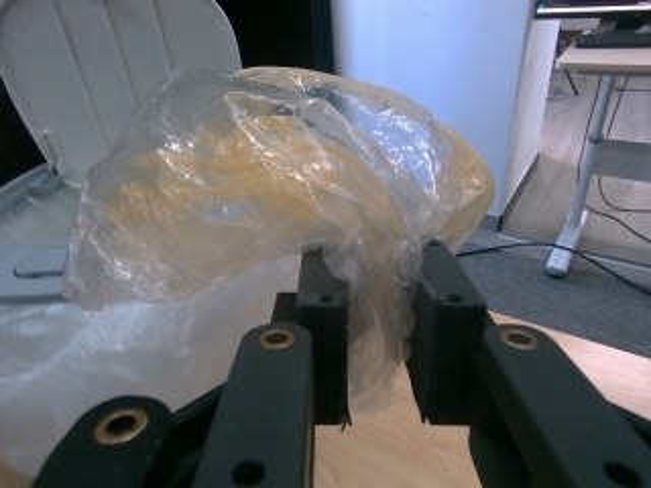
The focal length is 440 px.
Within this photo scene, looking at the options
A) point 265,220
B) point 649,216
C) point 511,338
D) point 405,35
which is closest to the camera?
point 511,338

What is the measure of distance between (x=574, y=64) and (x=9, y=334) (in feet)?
4.615

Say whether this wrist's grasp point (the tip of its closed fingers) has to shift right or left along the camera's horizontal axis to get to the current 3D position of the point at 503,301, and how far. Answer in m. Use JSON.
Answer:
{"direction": "right", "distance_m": 0.579}

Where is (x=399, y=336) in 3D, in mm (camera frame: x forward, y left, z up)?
(93, -16, -20)

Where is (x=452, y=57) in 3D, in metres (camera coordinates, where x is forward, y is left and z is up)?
(1.557, -0.451, 0.661)

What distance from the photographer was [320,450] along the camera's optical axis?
15.60 inches

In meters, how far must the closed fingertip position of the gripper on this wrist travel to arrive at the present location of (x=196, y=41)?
0.261

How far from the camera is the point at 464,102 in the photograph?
161.9 centimetres

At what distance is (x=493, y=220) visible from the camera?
1.800m

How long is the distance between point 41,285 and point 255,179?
0.546ft

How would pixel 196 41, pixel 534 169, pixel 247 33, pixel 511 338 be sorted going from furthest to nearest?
pixel 534 169
pixel 247 33
pixel 196 41
pixel 511 338

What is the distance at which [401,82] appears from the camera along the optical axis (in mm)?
1686

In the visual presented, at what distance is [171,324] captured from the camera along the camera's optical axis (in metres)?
0.199

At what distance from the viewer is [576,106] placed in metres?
3.088

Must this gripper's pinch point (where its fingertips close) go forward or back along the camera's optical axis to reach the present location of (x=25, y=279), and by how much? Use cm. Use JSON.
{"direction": "forward", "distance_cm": 10.2}

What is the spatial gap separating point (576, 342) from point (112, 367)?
1.533ft

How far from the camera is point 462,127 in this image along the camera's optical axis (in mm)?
1670

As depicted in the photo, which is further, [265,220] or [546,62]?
[546,62]

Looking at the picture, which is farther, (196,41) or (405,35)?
(405,35)

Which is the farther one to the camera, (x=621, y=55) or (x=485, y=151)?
(x=485, y=151)

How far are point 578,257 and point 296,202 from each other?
5.896ft

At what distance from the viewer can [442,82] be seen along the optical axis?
161.8 centimetres

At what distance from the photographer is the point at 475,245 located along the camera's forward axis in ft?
5.734

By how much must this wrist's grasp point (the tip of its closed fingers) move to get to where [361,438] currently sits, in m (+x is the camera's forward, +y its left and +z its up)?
(0.291, -0.022, -0.171)

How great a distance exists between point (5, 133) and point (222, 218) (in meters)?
1.205

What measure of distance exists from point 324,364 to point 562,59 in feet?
4.692

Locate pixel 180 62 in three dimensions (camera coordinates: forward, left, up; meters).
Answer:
(0.313, 0.103, 0.129)
